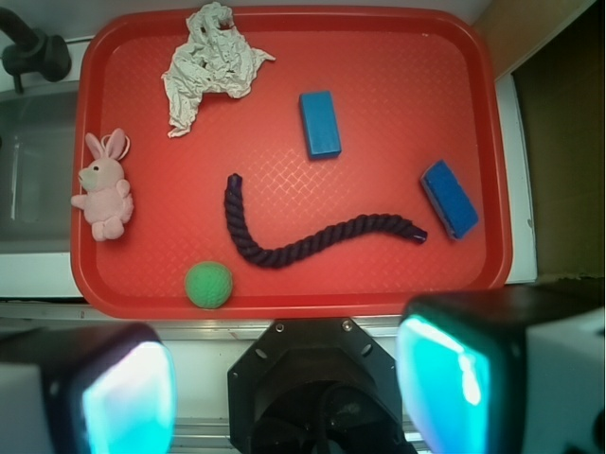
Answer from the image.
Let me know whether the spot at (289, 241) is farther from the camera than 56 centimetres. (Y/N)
N
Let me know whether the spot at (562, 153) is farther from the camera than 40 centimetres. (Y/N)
N
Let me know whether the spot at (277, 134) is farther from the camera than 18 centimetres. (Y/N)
Y
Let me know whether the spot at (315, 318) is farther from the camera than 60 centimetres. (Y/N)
N
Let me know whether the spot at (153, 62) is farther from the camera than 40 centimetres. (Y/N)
N
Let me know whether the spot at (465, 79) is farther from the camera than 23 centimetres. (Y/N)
Y
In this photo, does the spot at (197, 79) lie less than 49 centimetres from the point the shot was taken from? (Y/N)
Y
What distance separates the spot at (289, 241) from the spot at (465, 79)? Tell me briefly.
approx 24.7 centimetres
